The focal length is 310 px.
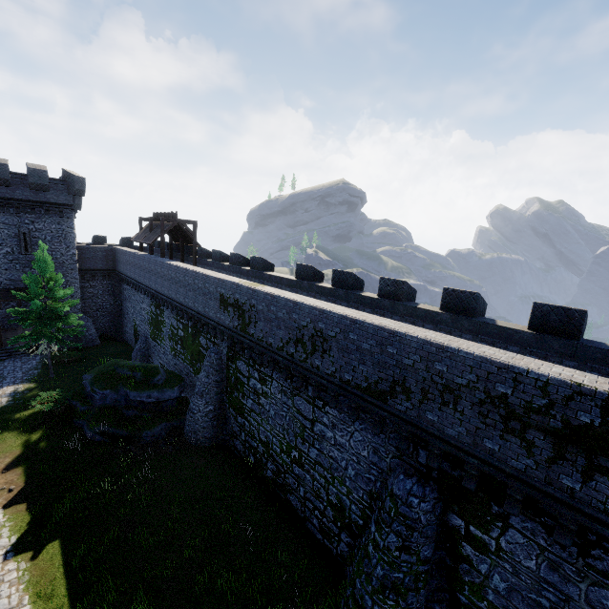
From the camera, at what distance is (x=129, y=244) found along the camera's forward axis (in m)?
39.3

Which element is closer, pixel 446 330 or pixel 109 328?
pixel 446 330

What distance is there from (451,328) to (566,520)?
6.43 meters

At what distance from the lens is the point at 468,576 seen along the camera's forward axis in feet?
28.6

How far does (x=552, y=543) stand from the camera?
7189 millimetres

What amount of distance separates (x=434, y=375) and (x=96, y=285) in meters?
37.9

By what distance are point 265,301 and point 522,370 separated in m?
9.84

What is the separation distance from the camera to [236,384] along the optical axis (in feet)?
57.7

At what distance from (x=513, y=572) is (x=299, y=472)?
8356mm

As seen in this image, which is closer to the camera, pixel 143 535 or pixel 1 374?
pixel 143 535

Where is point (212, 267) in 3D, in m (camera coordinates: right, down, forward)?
(-7.86, -3.11, 26.03)

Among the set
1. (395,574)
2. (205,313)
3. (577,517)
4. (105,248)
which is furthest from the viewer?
(105,248)

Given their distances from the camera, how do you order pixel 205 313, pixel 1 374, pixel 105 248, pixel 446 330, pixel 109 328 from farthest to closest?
1. pixel 109 328
2. pixel 105 248
3. pixel 1 374
4. pixel 205 313
5. pixel 446 330

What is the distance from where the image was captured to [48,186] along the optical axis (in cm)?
2733

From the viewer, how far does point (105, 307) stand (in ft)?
117

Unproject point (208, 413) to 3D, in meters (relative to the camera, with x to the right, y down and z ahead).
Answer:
(-5.80, 6.62, 18.45)

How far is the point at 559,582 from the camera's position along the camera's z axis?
281 inches

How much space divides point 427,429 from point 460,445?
2.97ft

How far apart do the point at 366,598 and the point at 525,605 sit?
13.9ft

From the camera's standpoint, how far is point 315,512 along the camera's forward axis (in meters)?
13.4

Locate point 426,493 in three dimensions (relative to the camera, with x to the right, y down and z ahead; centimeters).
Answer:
(363, 564, 912)

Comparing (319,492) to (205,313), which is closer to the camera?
(319,492)

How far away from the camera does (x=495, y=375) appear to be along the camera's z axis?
7313 mm
